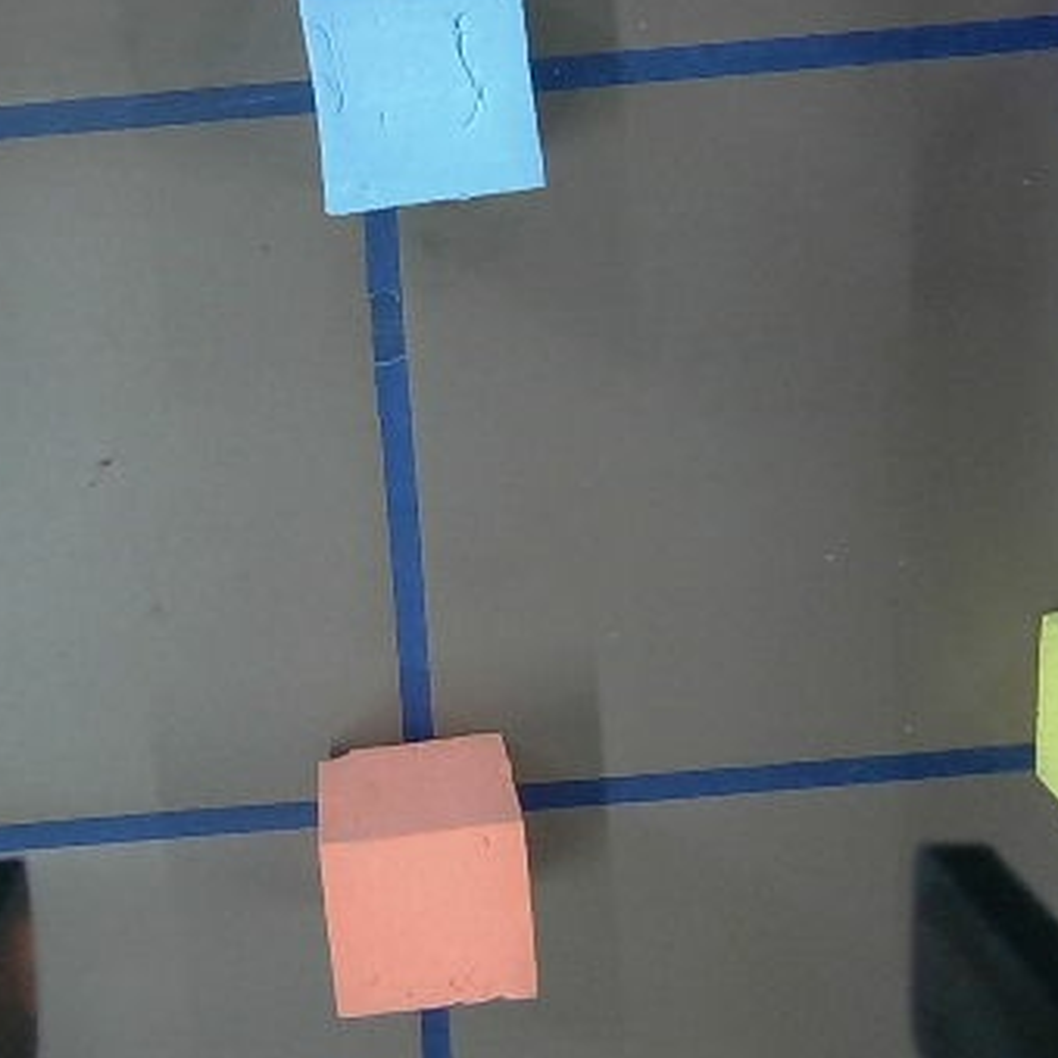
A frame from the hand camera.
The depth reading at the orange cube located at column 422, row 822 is 0.434 m.
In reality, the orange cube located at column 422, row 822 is 0.059 m wide.
